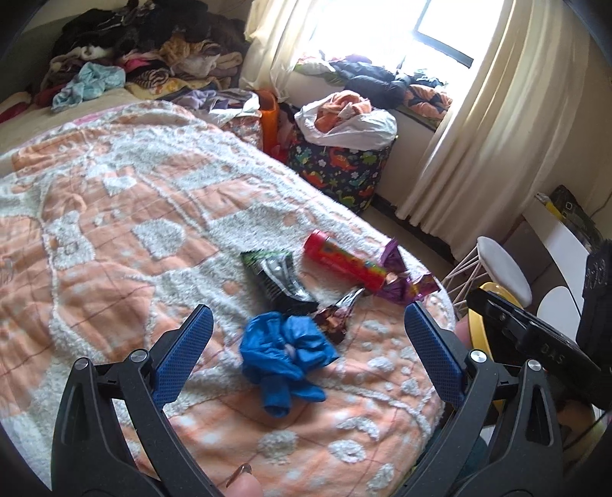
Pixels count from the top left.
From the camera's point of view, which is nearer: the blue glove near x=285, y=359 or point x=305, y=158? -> The blue glove near x=285, y=359
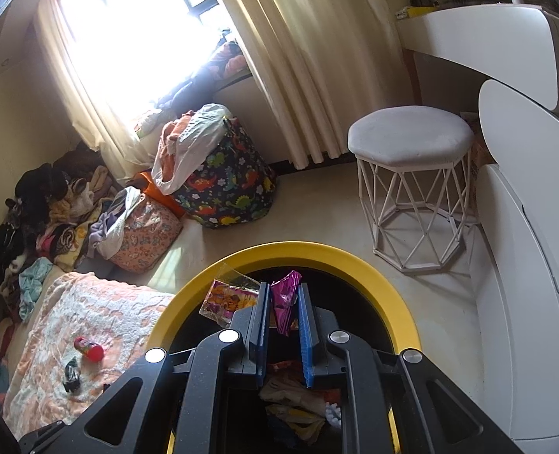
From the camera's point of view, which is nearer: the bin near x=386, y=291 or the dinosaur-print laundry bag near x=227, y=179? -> The bin
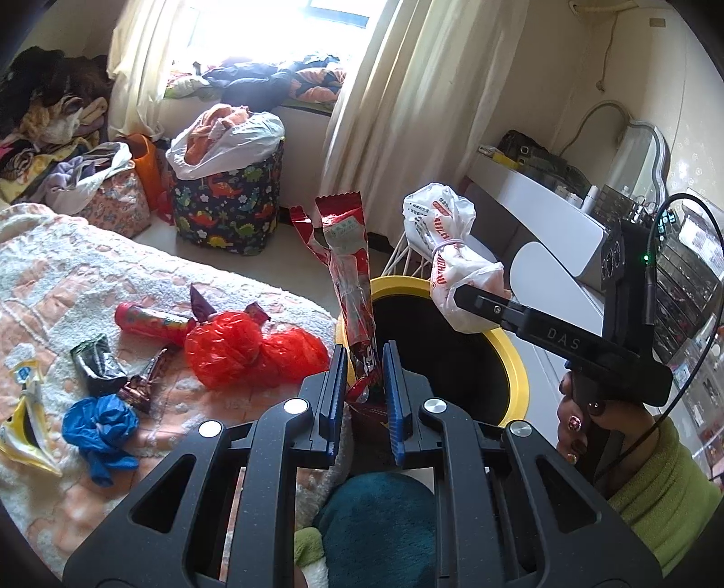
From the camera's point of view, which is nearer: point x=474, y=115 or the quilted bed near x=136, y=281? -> The quilted bed near x=136, y=281
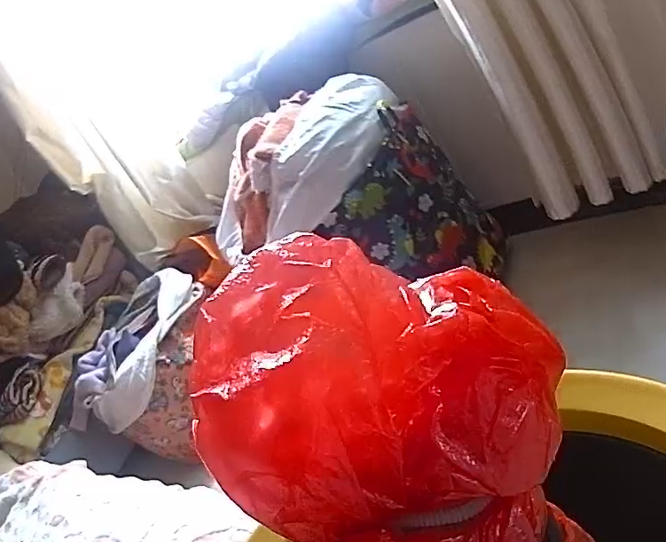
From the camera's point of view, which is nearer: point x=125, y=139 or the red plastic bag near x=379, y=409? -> The red plastic bag near x=379, y=409
